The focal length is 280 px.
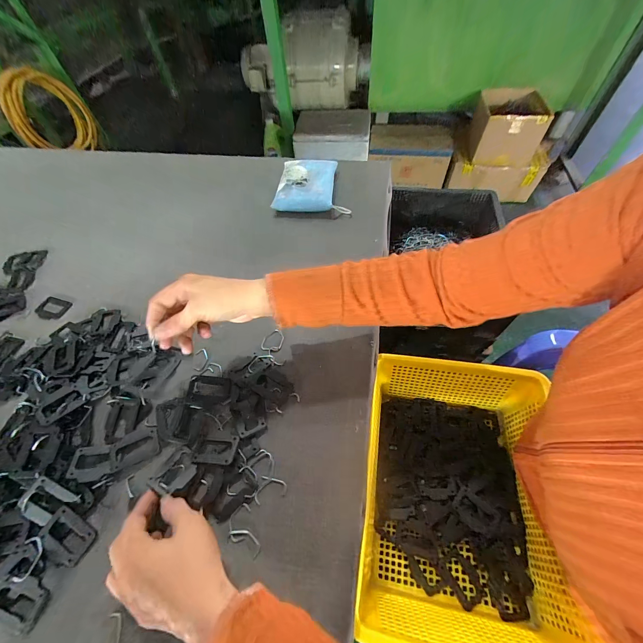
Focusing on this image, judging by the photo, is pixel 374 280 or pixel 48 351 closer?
pixel 374 280

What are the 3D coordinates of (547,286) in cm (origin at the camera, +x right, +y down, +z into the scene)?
(17.8, -2.8, 22.3)

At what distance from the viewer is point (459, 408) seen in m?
0.460

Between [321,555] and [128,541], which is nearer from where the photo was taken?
[128,541]

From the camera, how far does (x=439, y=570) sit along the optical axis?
14.07 inches

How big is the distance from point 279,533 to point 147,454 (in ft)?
0.582

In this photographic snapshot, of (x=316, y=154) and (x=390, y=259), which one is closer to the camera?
(x=390, y=259)

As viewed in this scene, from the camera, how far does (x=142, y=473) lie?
1.050 ft

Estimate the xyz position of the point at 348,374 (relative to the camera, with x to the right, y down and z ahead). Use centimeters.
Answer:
(3.6, 7.1, 37.8)

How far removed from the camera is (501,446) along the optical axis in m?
0.431

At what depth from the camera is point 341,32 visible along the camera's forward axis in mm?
1531

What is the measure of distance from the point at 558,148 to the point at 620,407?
233.6 cm

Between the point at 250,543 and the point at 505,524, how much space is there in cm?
32.0

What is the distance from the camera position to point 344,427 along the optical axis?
338 millimetres

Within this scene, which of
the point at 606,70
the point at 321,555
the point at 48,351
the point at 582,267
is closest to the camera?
the point at 582,267

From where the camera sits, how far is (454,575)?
35.4 cm

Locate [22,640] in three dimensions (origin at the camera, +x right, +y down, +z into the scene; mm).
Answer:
(-268, 286, 253)

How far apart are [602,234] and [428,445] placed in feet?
1.153

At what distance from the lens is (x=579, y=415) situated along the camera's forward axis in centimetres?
20.1

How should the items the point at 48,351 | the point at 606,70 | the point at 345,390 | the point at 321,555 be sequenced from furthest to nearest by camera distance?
1. the point at 606,70
2. the point at 48,351
3. the point at 345,390
4. the point at 321,555

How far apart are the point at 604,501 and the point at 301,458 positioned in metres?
0.252

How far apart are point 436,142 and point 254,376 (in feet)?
5.823

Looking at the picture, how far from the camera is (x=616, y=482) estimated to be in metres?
0.171
